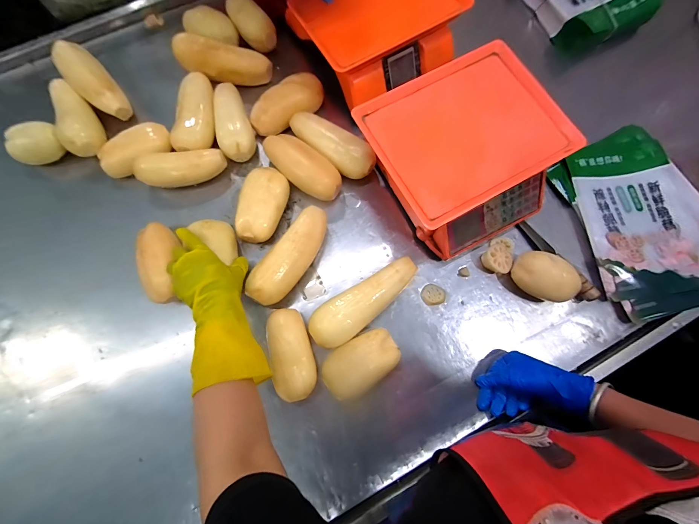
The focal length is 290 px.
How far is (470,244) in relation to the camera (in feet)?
1.70

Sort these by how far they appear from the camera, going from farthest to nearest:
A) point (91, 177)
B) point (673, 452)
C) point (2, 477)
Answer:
point (91, 177)
point (2, 477)
point (673, 452)

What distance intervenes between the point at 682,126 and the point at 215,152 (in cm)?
94.4

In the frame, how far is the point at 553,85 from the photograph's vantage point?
669mm

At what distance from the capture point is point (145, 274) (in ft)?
1.54

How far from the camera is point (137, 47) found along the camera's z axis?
0.63m

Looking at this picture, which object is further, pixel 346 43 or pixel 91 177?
pixel 91 177

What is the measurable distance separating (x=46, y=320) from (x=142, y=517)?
360 millimetres

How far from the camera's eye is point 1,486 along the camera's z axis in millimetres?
442

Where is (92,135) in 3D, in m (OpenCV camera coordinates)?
(-0.461, -0.226, 0.527)

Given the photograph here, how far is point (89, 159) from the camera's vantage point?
0.58 meters

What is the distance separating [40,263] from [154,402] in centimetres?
32.1

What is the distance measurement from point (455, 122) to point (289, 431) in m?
0.56

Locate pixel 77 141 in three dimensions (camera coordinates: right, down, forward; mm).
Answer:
(-471, -209, 508)

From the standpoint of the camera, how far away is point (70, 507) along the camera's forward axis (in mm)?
440

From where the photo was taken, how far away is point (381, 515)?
1.378 feet

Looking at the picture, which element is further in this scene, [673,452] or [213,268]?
[213,268]

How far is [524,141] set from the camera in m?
0.46

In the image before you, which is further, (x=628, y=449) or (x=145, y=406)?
(x=145, y=406)

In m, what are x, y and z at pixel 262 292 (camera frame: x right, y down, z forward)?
(-0.135, 0.047, 0.456)

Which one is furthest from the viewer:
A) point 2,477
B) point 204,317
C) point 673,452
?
point 2,477

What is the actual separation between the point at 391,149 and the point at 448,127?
0.10 m

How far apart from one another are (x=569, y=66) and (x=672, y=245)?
0.42m
